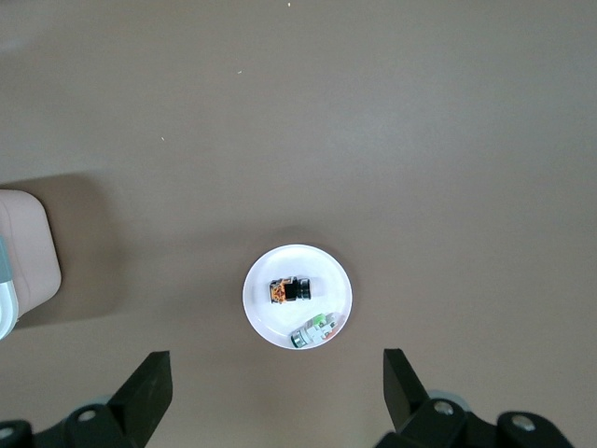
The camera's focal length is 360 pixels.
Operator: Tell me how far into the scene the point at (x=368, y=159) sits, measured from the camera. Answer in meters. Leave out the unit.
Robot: 0.589
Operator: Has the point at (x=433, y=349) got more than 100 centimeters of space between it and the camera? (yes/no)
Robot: No.
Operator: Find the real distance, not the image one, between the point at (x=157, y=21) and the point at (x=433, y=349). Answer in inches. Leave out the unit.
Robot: 28.2
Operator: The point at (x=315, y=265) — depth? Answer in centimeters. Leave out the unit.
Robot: 61.1
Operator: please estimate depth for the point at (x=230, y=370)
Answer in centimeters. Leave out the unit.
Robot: 65.0
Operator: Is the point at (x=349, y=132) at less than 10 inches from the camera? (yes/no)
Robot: No.
